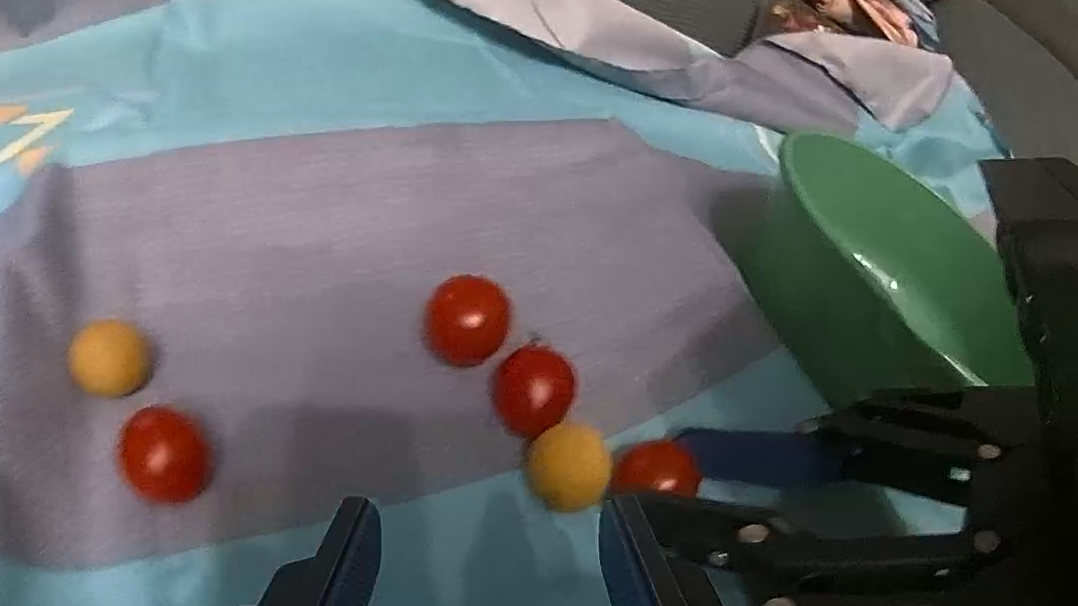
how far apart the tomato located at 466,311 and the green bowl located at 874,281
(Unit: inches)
Approx. 5.9 in.

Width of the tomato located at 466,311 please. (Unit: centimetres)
Approx. 2.9 cm.

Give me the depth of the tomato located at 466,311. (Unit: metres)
Approx. 0.200 m.

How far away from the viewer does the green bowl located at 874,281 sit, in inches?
Approx. 7.3 in.

